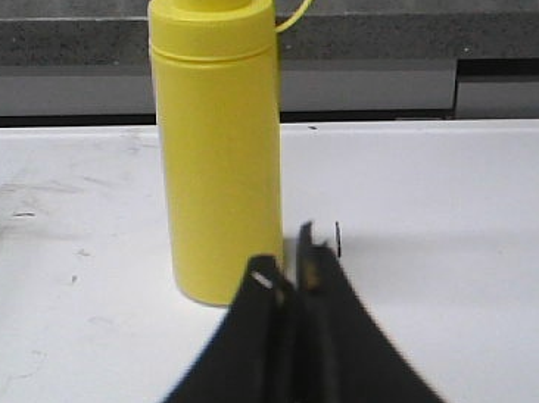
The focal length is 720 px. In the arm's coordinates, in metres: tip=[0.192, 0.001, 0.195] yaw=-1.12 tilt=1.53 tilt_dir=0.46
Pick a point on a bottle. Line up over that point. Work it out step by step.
Bottle: at (214, 156)
Spot straight below the gripper: below the picture
Error right in the picture ≈ -0.043 m
Error up in the picture ≈ 0.219 m
Picture right, in the arm's axes = (cos(yaw), sin(yaw)) = (cos(-1.12), sin(-1.12)) = (0.436, -0.900)
Picture up, in the arm's axes = (-sin(yaw), cos(yaw)) = (0.900, 0.436)
Move = error right × picture right + error up × picture up = -0.043 × (0.436, -0.900) + 0.219 × (0.900, 0.436) = (0.178, 0.134) m
New position = tip + move = (0.192, 0.001) + (0.178, 0.134) = (0.370, 0.135) m
Length of the move = √(0.178² + 0.134²) = 0.223 m
Lined up before the move (within 0.02 m)? 0.223 ≥ 0.02, so no
